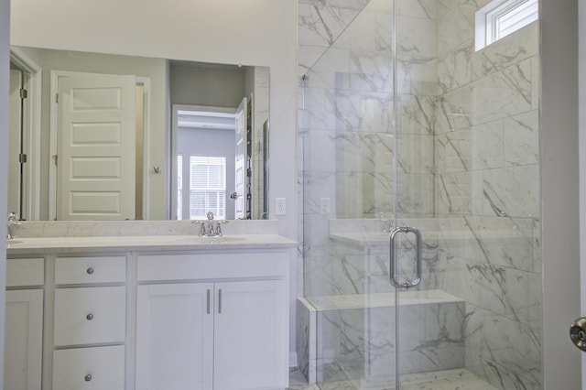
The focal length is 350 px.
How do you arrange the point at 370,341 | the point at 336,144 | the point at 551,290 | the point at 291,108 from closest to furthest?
the point at 551,290, the point at 370,341, the point at 336,144, the point at 291,108

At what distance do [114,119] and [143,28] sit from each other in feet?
2.03

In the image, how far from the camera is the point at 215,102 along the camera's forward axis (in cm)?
244

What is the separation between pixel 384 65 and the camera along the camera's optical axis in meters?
1.76

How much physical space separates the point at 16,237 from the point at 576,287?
2.61m

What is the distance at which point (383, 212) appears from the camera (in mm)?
1715

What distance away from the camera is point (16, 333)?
1.69 meters

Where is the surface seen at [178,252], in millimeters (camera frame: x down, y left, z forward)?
(299, 600, 1843)

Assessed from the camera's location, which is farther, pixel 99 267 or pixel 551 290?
pixel 99 267

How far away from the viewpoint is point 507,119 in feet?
5.07

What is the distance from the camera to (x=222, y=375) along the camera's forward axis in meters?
1.88

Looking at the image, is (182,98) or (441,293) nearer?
(441,293)

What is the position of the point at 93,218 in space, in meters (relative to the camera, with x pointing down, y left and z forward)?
(0.15, 1.24, 2.21)

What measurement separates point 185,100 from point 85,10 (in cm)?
80

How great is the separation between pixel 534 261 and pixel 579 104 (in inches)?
29.3

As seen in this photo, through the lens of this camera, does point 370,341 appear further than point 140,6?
No

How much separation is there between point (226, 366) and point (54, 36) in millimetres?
2243

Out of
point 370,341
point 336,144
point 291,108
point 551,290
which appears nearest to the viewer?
point 551,290

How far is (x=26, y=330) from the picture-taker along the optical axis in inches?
66.7

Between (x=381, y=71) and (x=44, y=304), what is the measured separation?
6.60 feet

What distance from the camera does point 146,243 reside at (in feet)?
6.15

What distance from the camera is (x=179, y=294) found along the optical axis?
184 centimetres

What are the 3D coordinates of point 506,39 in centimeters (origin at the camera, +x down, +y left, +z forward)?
(-69, -95, 157)
